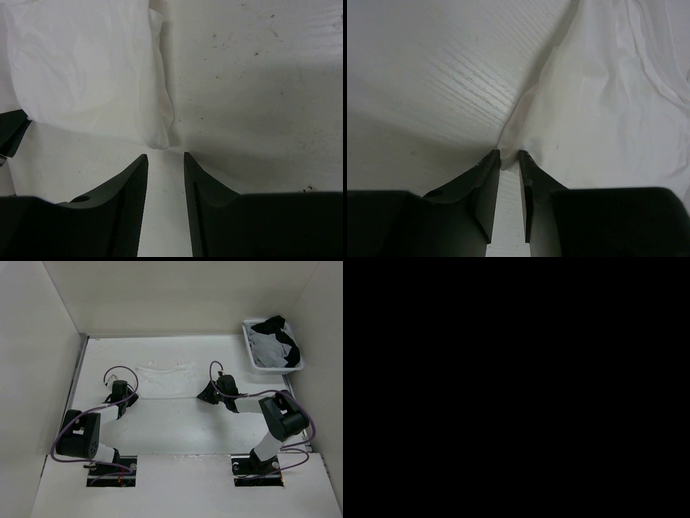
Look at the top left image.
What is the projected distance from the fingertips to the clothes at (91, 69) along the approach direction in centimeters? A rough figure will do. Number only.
10
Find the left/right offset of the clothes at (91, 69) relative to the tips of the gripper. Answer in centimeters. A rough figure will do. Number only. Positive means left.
8
